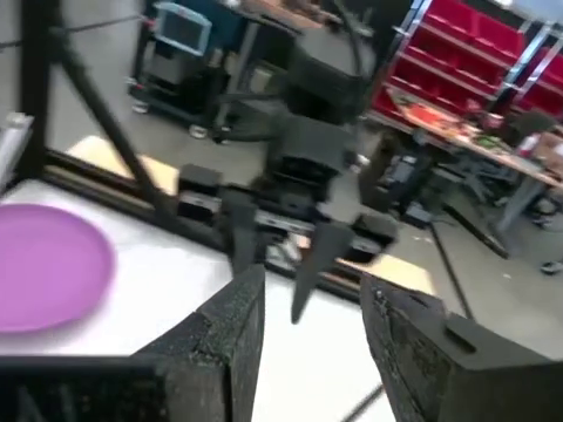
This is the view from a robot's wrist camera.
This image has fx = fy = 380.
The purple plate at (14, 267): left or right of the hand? left
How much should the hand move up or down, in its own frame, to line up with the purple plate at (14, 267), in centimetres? 16 down
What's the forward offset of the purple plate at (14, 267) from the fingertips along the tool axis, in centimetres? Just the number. 29
